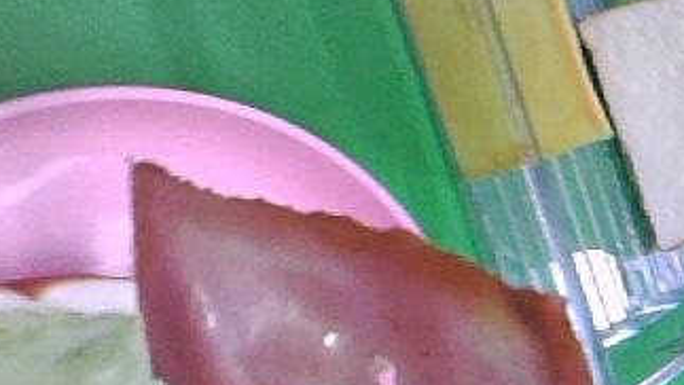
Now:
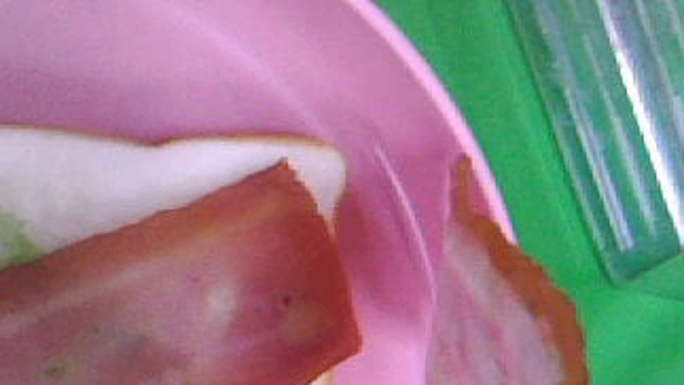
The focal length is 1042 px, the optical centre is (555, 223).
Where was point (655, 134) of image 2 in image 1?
[567, 283]
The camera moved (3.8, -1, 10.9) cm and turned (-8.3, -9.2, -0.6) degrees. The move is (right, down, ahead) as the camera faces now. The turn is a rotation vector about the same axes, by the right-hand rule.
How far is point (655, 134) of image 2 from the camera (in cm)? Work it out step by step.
In image 1: (567, 283)
Lens distortion: small
Without the rotation = (567, 283) rotated by (8.3, 9.2, 0.6) degrees = (737, 132)
Disparity in x = 737 - 655 = 82 px
Pixels from centre = 737 - 555 = 182 px
Depth = (focal length * move right - pixels from centre * move ahead) / disparity = (1042 * 3.8 - 182 * 10.9) / 82 = (3959.6 - 1983.8) / 82 = 1975.8 / 82 = 24.1 cm
